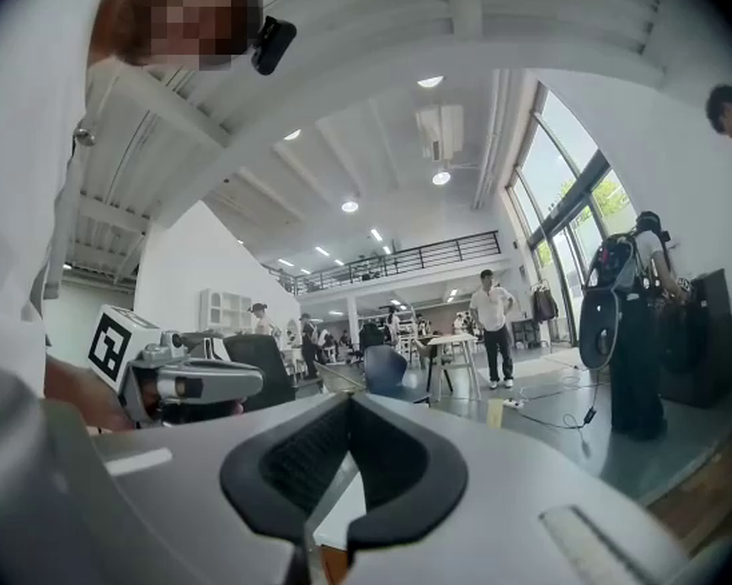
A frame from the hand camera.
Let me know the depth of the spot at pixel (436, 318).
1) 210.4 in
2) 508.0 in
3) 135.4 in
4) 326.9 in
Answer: 4
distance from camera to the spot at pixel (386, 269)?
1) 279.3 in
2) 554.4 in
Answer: 1
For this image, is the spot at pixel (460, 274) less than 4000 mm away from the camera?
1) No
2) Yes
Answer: 1
